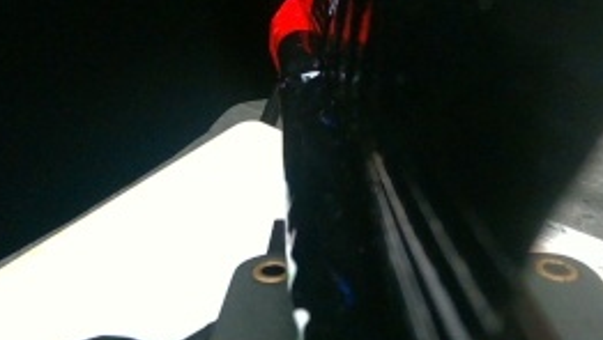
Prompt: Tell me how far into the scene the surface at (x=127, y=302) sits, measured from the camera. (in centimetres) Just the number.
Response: 41.0

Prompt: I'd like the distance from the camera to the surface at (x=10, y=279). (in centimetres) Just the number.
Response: 45.3

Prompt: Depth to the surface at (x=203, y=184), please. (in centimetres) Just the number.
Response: 51.9

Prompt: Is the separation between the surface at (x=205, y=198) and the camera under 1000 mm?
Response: yes

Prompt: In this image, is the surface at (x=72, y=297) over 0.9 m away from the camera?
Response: no

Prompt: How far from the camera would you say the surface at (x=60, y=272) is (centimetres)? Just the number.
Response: 44.9

